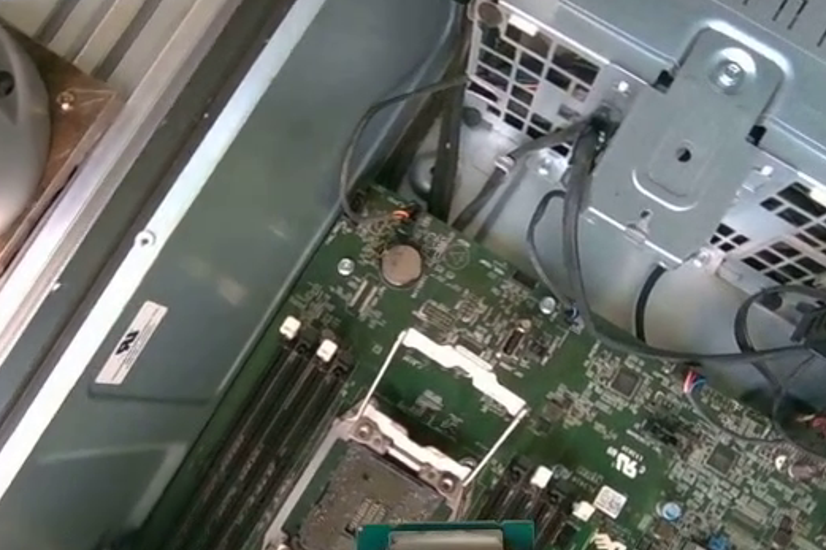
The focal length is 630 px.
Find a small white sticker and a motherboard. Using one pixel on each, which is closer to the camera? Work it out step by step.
Small white sticker: pixel (140, 332), depth: about 20.1 cm
Motherboard: pixel (419, 384), depth: about 30.7 cm
Comparison: 20.1 < 30.7
Answer: small white sticker
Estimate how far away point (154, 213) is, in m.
0.16
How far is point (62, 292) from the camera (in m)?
0.16
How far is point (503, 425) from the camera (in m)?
0.30
